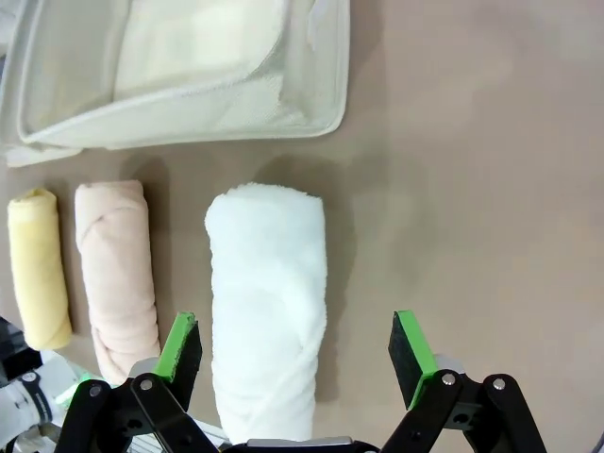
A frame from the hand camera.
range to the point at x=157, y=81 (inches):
11.8
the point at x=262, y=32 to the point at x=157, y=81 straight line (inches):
4.7
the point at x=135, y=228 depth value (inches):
11.3
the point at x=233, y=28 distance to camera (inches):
10.6
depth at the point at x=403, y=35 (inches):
9.0
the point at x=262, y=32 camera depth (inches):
10.3
